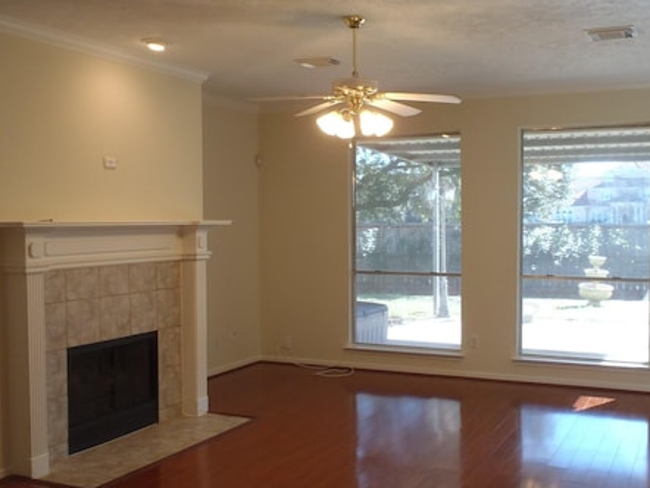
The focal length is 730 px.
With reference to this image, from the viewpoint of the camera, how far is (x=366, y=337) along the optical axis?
7.14m

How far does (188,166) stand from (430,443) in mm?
2648

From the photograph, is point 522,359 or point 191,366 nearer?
point 191,366

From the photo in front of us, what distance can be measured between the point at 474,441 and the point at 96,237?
108 inches

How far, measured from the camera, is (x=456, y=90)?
625cm

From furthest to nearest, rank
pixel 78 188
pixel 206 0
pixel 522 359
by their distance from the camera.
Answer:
pixel 522 359 → pixel 78 188 → pixel 206 0

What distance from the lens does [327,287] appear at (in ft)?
23.6

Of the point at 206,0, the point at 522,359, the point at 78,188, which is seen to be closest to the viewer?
the point at 206,0

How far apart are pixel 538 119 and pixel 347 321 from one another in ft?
8.58

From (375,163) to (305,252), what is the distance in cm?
113

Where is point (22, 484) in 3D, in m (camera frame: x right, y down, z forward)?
(-1.66, 1.32, 4.07)

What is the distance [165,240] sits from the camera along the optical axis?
5188mm

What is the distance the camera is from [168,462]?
4381 millimetres

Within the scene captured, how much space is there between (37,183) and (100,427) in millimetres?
1590

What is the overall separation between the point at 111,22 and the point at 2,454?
8.26 feet

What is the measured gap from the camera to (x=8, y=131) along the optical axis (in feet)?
13.8

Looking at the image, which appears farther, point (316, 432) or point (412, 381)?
point (412, 381)

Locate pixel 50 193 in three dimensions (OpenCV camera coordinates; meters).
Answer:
(-1.64, -0.30, 4.46)

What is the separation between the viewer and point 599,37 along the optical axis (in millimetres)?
4377

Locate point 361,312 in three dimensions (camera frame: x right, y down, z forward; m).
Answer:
(0.36, 0.68, 7.16)

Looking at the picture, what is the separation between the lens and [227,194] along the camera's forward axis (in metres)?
6.99

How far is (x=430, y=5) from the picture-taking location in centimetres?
376

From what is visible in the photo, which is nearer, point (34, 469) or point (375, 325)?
point (34, 469)
